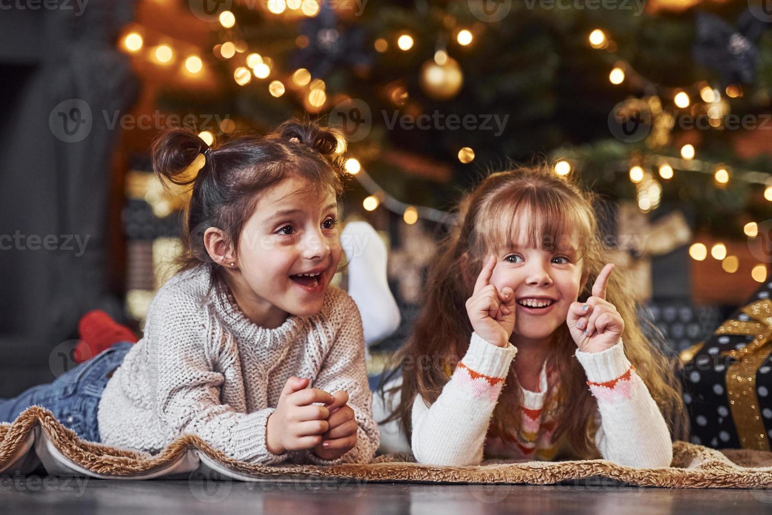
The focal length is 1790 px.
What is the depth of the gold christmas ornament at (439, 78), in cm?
271.5
